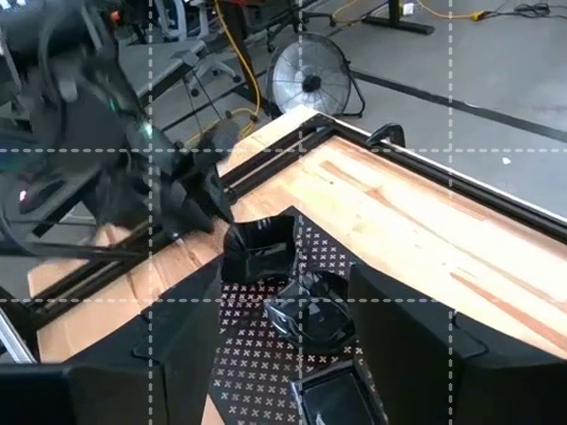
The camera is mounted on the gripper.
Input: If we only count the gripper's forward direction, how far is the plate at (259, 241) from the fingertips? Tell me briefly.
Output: Roughly 35.0 cm ahead of the tips.
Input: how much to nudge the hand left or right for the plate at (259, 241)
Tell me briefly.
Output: Roughly 0.3 cm to the left.
